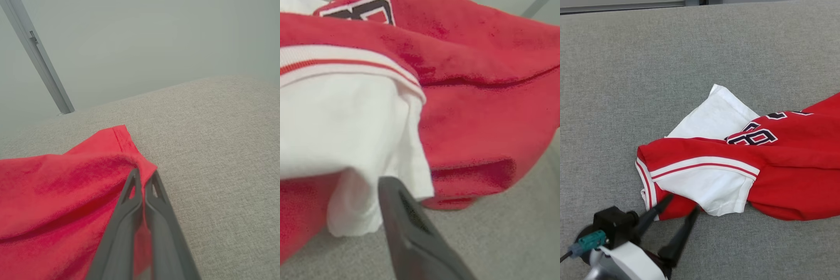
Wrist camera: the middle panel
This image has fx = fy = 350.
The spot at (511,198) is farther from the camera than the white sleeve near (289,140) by 191 mm.
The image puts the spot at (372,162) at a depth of 127 mm.
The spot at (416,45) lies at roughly 204 mm from the camera.
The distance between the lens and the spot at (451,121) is 225 mm.
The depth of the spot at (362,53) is 157 mm.
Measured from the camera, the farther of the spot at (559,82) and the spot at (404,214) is the spot at (559,82).
